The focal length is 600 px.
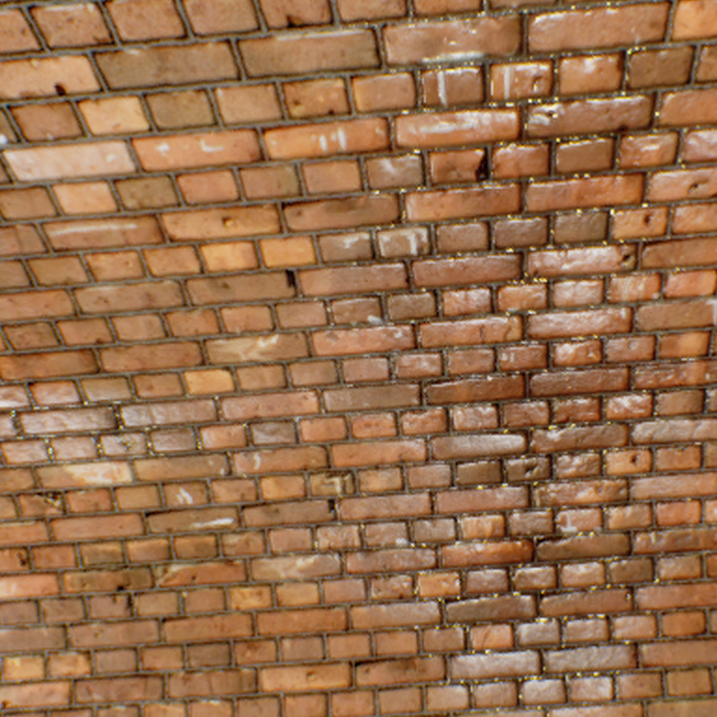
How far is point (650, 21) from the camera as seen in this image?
122 cm

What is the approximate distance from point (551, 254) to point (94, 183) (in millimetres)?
1177

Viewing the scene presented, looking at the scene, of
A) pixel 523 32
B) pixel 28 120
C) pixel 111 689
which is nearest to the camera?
pixel 523 32

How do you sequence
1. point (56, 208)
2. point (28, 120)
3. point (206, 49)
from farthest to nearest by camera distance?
point (56, 208)
point (28, 120)
point (206, 49)

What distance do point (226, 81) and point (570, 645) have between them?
1884 mm

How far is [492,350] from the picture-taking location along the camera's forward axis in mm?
1714

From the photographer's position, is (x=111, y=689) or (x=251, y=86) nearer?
(x=251, y=86)

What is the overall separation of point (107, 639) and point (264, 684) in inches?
21.5

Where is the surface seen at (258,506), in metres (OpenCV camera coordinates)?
(-0.30, 0.48, 1.98)

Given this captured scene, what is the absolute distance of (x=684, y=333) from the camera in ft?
5.28

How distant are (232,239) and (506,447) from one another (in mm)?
994

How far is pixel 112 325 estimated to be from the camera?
6.04 ft

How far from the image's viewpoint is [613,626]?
5.95 feet

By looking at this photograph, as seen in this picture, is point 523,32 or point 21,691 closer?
point 523,32

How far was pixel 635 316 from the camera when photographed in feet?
5.29

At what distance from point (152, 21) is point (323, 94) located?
0.37 meters

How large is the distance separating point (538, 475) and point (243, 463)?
933 mm

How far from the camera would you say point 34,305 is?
6.03 ft

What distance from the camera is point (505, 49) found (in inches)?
51.3

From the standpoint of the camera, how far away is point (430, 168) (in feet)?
4.89

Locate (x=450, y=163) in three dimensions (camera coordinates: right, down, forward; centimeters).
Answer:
(24, -48, 148)

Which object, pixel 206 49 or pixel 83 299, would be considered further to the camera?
pixel 83 299

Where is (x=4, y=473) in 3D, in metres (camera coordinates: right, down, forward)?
(-1.09, 0.37, 2.08)
